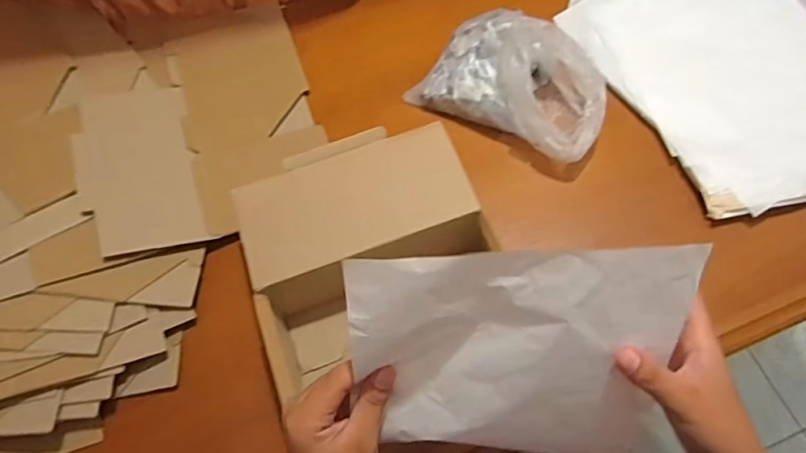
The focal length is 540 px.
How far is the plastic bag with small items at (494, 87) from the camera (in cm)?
73.3
